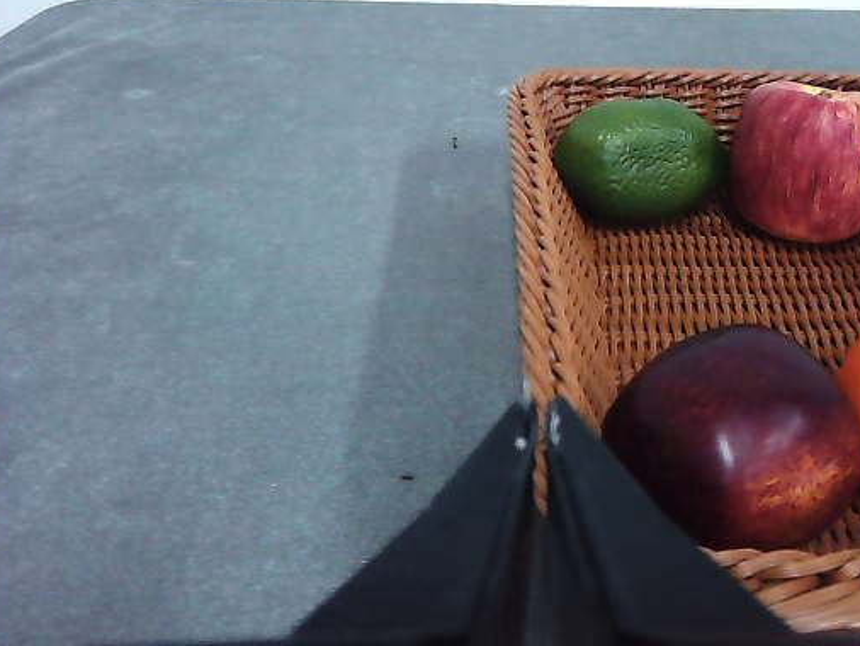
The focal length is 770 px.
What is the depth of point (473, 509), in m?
0.090
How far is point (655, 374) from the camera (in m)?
0.213
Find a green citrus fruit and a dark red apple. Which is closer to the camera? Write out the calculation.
Green citrus fruit: pixel (636, 160), depth ≈ 34.5 cm
Dark red apple: pixel (735, 429), depth ≈ 19.2 cm
Comparison: 19.2 < 34.5
Answer: dark red apple
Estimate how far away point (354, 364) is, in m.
0.305
